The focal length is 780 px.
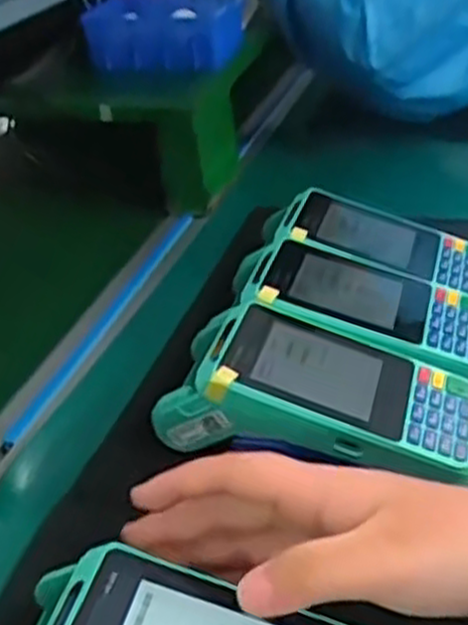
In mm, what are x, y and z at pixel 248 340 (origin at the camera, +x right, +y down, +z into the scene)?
(8, 15, 436)

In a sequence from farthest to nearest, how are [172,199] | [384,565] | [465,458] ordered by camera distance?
[172,199] > [465,458] > [384,565]

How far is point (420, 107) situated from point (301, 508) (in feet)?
1.97

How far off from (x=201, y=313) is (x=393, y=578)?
0.32 meters

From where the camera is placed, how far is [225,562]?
1.124 feet

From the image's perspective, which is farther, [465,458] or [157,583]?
[465,458]

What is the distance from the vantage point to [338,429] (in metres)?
0.40

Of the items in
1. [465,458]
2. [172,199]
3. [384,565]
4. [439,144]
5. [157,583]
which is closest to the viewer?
[384,565]

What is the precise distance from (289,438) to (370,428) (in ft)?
0.14

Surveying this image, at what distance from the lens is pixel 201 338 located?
19.14 inches

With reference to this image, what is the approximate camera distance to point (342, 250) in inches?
20.82

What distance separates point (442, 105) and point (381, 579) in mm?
630

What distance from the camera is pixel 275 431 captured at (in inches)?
16.29

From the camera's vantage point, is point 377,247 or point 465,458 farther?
point 377,247

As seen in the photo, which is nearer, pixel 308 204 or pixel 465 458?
pixel 465 458

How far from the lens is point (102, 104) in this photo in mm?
681

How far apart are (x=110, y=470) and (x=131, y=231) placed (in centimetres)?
37.9

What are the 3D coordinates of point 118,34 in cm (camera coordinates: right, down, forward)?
(-11.0, -26.6, 73.8)

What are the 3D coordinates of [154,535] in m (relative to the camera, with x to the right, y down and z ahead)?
(-0.034, 0.095, 0.343)

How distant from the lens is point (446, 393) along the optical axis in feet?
1.42

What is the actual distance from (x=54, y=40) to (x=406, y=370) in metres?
0.51

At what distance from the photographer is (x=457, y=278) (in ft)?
1.75

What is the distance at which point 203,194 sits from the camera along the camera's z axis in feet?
2.33
